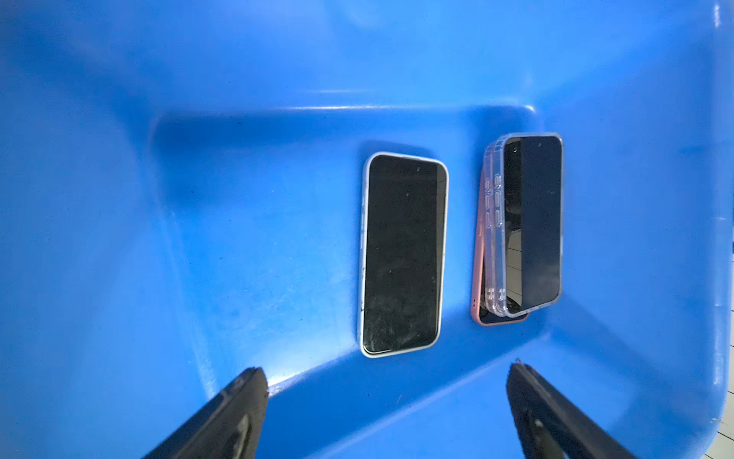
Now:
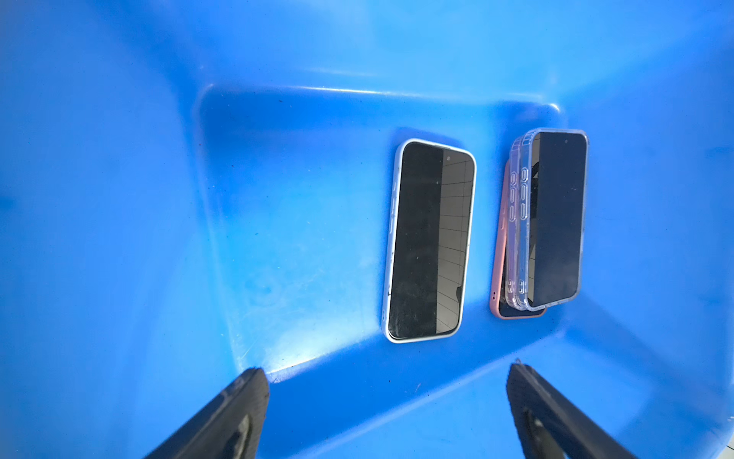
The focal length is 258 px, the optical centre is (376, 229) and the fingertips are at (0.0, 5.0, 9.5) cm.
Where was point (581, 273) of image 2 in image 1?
[562, 275]
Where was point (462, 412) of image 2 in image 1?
[445, 421]
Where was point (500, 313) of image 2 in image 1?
[481, 320]
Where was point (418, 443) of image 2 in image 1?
[399, 457]
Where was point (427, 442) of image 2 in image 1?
[408, 455]
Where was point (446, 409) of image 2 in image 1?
[428, 419]
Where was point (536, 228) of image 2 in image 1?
[518, 232]
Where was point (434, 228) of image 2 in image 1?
[406, 241]
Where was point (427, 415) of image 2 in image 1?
[408, 427]
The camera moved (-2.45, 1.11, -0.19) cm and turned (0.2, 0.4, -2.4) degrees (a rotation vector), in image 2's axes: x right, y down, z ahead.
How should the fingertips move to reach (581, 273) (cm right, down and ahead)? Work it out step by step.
Match in image 1: (562, 275)
Lens distortion: small
Corrected for the turn = (562, 275) rotated by (-0.2, -0.4, 2.4) degrees = (557, 283)
Shift in x = 557 - 581 = -24 px
Pixels from centre = 557 - 376 = 181 px
Depth = (focal length · move right - pixels from centre · move ahead) / shift = (258 · (-2.45) - 181 · (-0.19)) / (-24) = (-632.1 - (-34.39)) / (-24) = -597.71 / (-24) = 24.9 cm
Right of the camera ≈ 19.7 cm
Down from the camera ≈ 4.0 cm
Offset = (right, down, depth) - fingertips = (19.7, 4.0, 24.9) - (0.0, 5.0, 9.5) = (19.7, -1.0, 15.4) cm
Is that point where the fingertips would close? no
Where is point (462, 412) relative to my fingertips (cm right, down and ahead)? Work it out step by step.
Match in image 1: (445, 421)
Lens distortion: small
Corrected for the turn = (445, 421) rotated by (-0.2, -0.4, 2.4) degrees = (435, 425)
Shift in x = 435 - 462 = -27 px
Pixels from centre = 435 - 376 = 59 px
Depth = (focal length · move right - pixels from centre · move ahead) / shift = (258 · (-2.45) - 59 · (-0.19)) / (-27) = (-632.1 - (-11.21)) / (-27) = -620.89 / (-27) = 23.0 cm
Right of the camera ≈ 7.7 cm
Down from the camera ≈ 15.4 cm
Offset = (right, down, depth) - fingertips = (7.7, 15.4, 23.0) - (0.0, 5.0, 9.5) = (7.7, 10.4, 13.5) cm
Is that point where the fingertips would close? no
